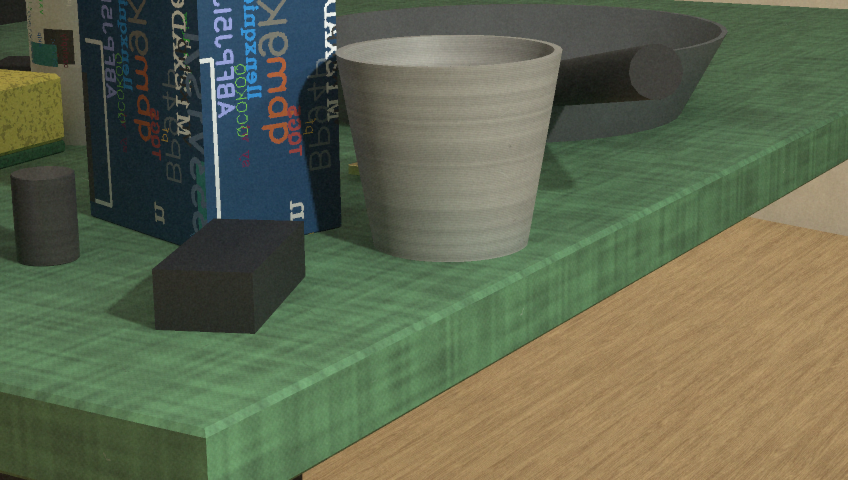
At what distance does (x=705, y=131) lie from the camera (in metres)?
0.88

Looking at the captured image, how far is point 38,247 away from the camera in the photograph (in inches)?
25.26

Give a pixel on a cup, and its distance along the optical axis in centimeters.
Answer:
(449, 140), 62.1 centimeters

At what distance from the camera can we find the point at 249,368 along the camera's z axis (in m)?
0.53

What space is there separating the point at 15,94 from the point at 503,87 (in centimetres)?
30.2

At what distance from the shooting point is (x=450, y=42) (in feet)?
2.27

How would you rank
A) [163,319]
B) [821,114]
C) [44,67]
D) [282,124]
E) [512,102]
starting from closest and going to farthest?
[163,319] → [512,102] → [282,124] → [44,67] → [821,114]

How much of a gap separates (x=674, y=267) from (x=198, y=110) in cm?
352.7

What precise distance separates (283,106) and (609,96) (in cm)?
13.9

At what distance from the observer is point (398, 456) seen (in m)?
2.95

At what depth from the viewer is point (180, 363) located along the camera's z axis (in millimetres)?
530

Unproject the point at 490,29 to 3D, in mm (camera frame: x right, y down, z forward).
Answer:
(41, -130, 1049)

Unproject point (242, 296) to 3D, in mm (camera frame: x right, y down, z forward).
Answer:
(-59, 18, 556)

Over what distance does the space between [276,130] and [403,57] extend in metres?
0.06

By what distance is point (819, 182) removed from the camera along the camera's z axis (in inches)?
173.04

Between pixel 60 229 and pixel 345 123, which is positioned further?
pixel 345 123

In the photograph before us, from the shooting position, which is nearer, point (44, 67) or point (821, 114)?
point (44, 67)

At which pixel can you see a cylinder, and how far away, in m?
(45, 215), 0.639 m

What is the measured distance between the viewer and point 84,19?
695mm
